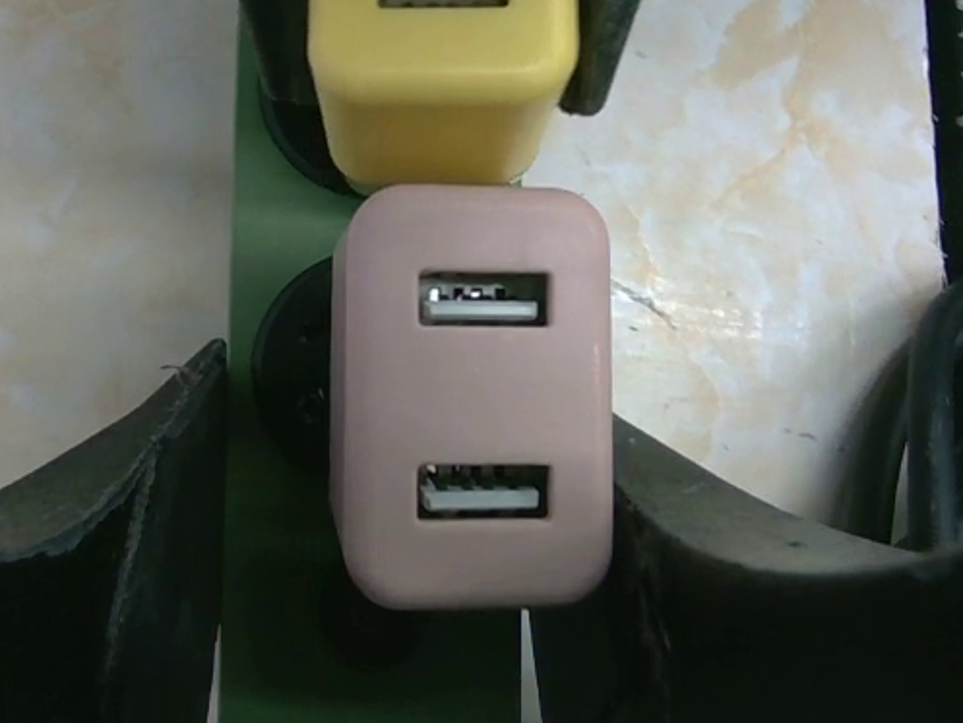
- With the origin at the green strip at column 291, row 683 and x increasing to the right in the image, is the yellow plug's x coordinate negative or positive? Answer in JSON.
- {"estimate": "positive"}
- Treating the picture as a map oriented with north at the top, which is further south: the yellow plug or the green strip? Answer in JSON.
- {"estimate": "the green strip"}
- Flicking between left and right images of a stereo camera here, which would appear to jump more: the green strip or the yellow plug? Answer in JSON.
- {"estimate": "the yellow plug"}
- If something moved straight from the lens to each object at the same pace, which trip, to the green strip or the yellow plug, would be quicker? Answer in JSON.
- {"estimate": "the yellow plug"}
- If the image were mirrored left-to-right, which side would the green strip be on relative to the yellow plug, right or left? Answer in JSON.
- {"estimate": "right"}
